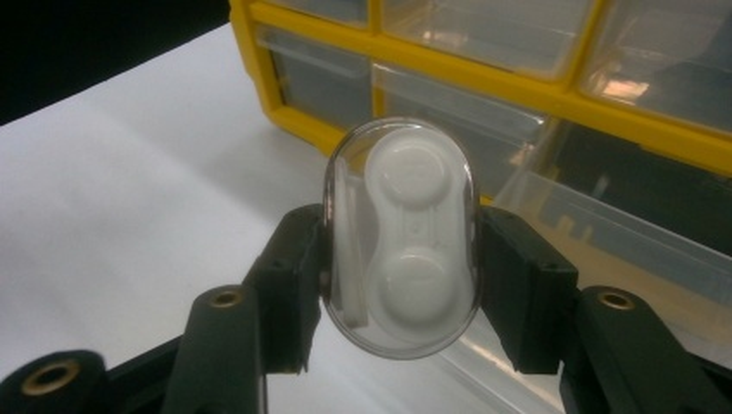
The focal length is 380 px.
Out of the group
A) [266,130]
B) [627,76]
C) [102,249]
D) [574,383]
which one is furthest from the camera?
[266,130]

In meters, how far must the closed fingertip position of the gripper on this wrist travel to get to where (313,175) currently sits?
0.228

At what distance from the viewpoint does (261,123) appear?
386 millimetres

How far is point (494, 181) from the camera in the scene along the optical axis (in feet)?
0.840

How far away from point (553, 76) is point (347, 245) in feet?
0.525

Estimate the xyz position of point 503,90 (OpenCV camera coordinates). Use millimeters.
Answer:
(74, -63, 201)

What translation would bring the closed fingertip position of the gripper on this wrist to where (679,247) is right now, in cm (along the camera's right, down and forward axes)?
(11.8, 1.0, 3.9)

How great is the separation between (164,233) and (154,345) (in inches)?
3.69

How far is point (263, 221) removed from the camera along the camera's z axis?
29.9 cm

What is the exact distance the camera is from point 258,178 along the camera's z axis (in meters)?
0.332

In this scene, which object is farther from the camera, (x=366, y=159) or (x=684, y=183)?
(x=684, y=183)

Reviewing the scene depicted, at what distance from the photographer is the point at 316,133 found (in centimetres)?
33.2

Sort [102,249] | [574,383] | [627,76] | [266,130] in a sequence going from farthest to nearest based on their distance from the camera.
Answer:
[266,130] → [102,249] → [627,76] → [574,383]

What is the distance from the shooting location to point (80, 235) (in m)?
0.300

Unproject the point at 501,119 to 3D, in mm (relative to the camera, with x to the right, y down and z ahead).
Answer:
(76, -49, 210)

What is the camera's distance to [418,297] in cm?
8.2

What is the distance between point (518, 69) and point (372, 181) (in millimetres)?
154

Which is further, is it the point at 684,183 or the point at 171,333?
the point at 171,333

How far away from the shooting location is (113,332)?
0.244m

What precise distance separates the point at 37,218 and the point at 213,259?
0.173 m

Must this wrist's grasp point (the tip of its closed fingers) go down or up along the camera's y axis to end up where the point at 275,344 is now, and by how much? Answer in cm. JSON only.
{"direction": "down", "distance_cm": 2.0}

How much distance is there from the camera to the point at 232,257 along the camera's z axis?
27.7cm

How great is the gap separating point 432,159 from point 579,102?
139 millimetres

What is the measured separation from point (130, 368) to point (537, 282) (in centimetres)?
7.1

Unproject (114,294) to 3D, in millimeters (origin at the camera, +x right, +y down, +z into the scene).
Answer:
(-176, 62, 262)

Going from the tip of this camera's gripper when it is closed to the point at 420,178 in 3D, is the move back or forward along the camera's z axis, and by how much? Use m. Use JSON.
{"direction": "back", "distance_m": 0.032}

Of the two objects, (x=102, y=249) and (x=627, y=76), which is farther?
(x=102, y=249)
